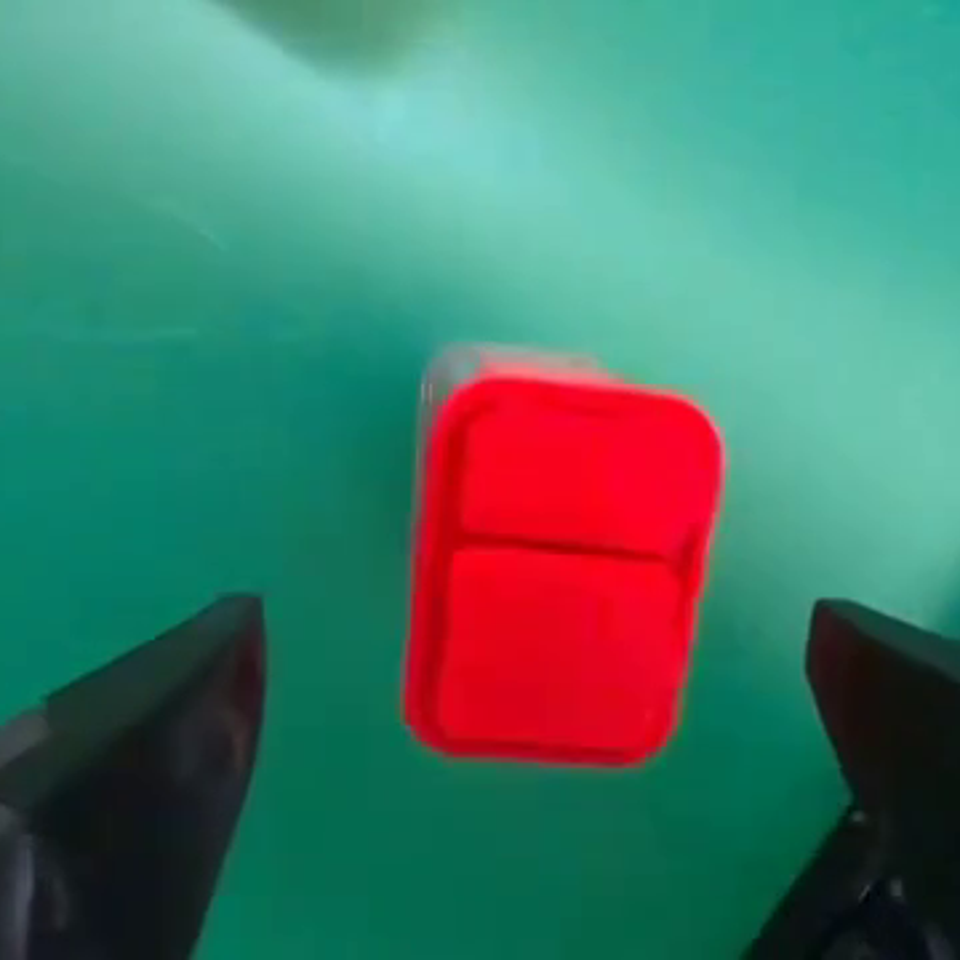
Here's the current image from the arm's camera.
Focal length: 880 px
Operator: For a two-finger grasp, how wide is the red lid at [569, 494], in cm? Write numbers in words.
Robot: Five centimetres.
